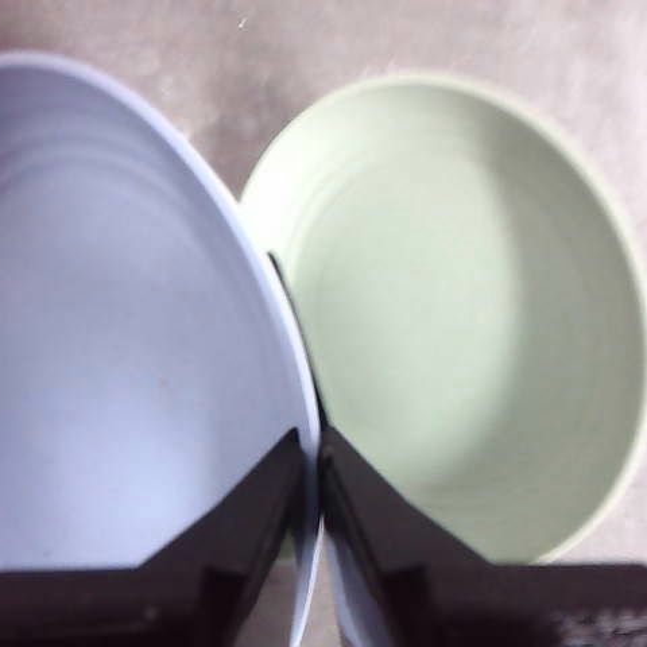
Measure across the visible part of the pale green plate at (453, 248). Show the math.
True size: about 17.7 cm
Opposite edges: (373, 82), (573, 541)
Size in pixels = sqrt((573 - 373)^2 + (541 - 82)^2) = 501 px
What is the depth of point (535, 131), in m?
0.204
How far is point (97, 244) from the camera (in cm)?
16.6
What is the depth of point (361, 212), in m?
0.267
